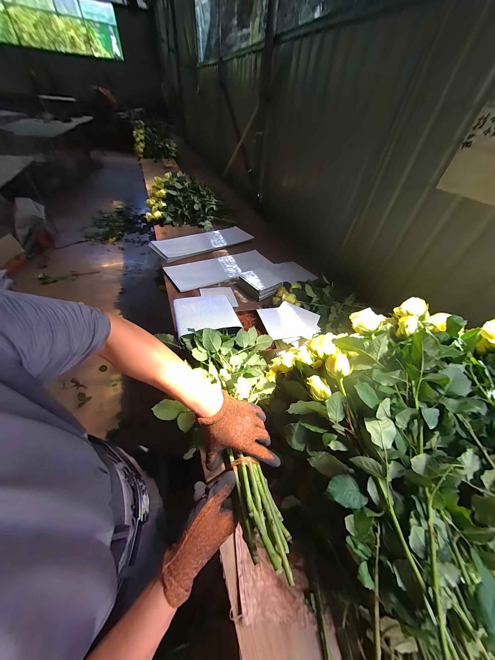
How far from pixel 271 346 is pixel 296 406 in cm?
31.9

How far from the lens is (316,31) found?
1055mm

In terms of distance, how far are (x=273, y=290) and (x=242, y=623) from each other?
96.9 centimetres

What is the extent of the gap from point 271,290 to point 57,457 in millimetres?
919

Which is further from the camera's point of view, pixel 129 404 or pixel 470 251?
pixel 129 404

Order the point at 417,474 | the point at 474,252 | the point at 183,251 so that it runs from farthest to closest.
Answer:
the point at 183,251, the point at 474,252, the point at 417,474

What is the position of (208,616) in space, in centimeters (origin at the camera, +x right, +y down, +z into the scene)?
(-15.8, 115.3, 85.2)

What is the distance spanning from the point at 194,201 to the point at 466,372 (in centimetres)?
176.4

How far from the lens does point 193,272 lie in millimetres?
1166

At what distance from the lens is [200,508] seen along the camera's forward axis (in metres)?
0.317

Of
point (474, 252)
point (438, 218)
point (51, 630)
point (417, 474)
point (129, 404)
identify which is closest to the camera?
point (51, 630)

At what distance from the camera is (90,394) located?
4.773 ft

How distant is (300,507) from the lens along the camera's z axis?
460 millimetres

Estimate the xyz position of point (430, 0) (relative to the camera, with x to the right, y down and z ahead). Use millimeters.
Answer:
(603, -1088, 699)

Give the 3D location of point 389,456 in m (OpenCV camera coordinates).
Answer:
(0.216, 0.192, 0.322)

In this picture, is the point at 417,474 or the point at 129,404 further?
the point at 129,404

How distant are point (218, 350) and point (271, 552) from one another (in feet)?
1.144

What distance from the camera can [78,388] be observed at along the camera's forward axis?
1.464m

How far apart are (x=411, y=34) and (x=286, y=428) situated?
1.395 meters

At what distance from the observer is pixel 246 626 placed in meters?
0.376

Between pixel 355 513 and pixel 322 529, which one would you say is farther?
pixel 322 529

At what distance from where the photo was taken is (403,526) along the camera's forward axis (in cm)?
30.7

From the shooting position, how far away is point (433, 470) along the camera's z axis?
0.307 meters
